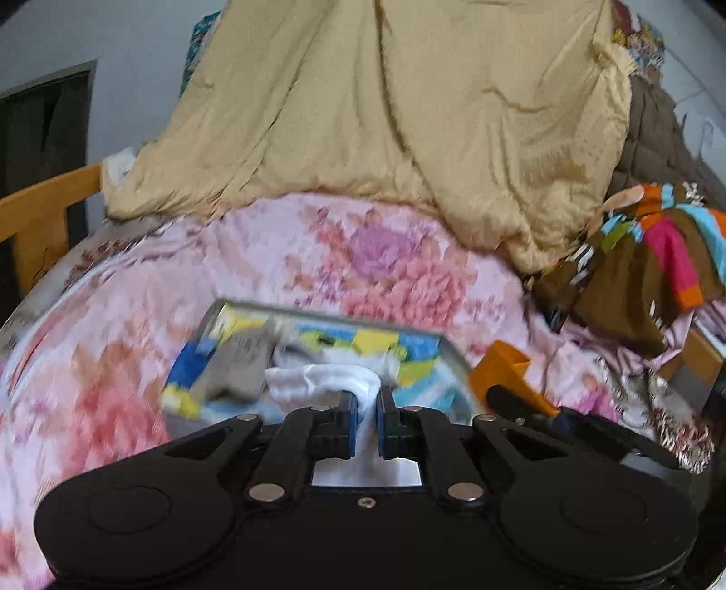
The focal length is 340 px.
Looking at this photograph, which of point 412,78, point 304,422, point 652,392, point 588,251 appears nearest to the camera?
point 304,422

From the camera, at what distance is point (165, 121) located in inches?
35.74

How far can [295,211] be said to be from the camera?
619mm

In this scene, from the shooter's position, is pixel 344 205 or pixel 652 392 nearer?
pixel 652 392

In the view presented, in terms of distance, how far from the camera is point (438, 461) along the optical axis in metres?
0.072

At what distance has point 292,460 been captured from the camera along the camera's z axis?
7.2cm

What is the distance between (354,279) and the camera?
0.589 m

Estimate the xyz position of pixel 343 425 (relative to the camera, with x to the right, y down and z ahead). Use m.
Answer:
(-0.008, 0.035, 0.103)

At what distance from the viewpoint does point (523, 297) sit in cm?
66.1

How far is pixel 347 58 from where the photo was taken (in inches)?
27.04

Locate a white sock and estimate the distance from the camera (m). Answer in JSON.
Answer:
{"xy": [324, 378], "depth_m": 0.143}

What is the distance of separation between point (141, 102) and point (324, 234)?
100.9cm

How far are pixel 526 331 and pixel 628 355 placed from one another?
0.211m

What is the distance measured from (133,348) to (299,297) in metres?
0.290

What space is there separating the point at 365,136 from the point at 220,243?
40.4 centimetres

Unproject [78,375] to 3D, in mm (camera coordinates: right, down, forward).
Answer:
(-247, 53, 209)

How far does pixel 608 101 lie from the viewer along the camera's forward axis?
1.706ft

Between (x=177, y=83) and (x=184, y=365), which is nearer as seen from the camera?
(x=184, y=365)
